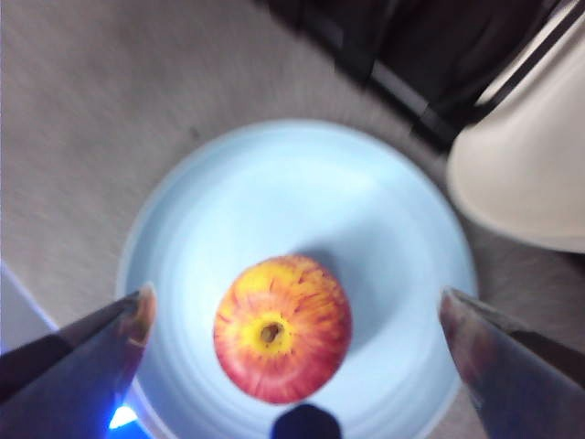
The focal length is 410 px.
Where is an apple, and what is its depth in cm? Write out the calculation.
Location: (283, 317)
Edge pixels: (231, 380), (334, 277)
Apparent span = √((334 − 231)² + (380 − 277)²) = 146 px
Actual span ≈ 6.5 cm
Distance from the camera = focal length × actual span ÷ apparent span = 410 × 6.5 ÷ 146 = 18.3 cm
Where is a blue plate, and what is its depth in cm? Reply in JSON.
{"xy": [317, 189], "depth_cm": 25.2}
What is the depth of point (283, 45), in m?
0.266
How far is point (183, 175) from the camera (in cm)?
23.8
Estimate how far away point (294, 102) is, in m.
0.263
